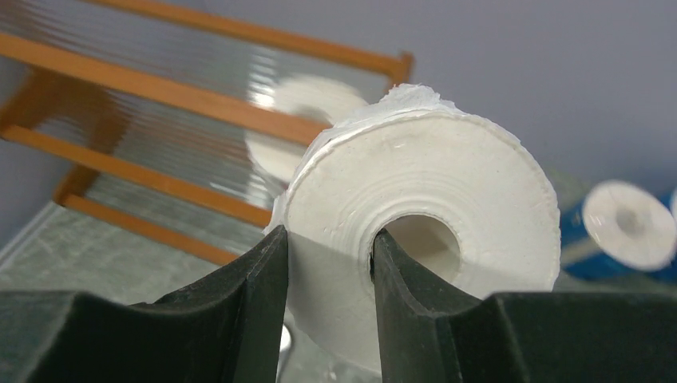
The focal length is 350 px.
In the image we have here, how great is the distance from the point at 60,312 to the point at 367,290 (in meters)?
0.112

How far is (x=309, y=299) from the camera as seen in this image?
13.9cm

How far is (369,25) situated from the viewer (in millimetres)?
538

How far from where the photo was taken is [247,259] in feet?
0.337

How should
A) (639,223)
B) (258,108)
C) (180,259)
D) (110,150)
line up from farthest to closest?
(110,150)
(180,259)
(639,223)
(258,108)

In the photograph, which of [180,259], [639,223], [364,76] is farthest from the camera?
[180,259]

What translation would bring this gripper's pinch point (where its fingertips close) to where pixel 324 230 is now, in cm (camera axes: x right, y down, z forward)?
(-0.2, -0.3, -1.7)

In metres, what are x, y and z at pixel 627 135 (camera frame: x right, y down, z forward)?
(0.381, -0.074, 0.461)

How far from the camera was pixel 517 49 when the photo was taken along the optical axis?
0.445 meters

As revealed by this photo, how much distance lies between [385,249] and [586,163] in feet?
1.841

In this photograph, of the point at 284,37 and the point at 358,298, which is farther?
the point at 284,37

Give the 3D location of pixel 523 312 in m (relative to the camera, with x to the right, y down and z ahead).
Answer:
(0.017, 0.011, 0.032)

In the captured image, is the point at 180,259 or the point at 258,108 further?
the point at 180,259

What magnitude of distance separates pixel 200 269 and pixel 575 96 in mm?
580

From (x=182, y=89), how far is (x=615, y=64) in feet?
1.529

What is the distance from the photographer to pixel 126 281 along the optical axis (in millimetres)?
514

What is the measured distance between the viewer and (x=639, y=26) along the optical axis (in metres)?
0.355

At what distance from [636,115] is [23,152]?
0.866 m

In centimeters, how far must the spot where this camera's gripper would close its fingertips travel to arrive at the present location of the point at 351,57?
20.0

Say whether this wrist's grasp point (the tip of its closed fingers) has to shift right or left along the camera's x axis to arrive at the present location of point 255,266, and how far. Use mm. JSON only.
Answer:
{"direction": "left", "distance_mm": 19}

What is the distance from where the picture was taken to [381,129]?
12.3 centimetres

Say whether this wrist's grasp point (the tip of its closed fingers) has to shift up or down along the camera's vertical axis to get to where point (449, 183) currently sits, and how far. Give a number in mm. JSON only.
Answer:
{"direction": "up", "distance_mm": 21}

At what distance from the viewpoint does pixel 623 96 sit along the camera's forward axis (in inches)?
16.60

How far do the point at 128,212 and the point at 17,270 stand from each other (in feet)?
0.583

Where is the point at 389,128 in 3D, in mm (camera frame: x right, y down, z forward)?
(16, -21, 122)

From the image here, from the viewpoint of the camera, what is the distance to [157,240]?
53.2 centimetres

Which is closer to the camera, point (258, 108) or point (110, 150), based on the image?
point (258, 108)
